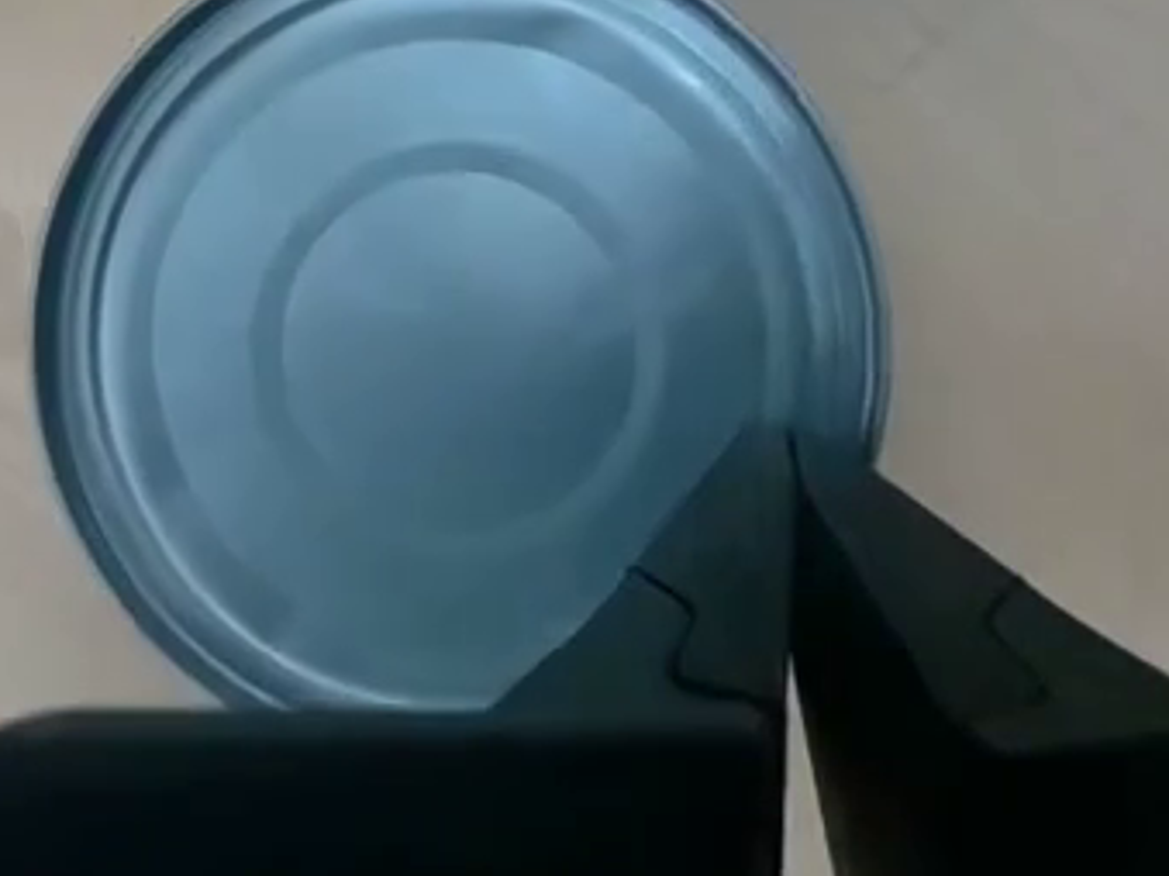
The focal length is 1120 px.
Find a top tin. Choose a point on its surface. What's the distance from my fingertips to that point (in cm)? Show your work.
Where the fingertips would meet: pixel (801, 475), depth ≈ 10.9 cm
Top tin: pixel (460, 263), depth ≈ 11.7 cm
Ahead = object depth - fingertip depth = 11.7 - 10.9 = 0.8 cm
Right of the fingertips ≈ -3.5 cm
Down from the fingertips ≈ -2.1 cm
Straight-line distance = √(ahead² + right² + down²) = √(0.8² + (-3.5)² + (-2.1)²) = 4.2 cm
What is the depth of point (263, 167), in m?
0.116
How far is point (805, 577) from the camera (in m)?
0.087
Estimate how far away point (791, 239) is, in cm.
11.5
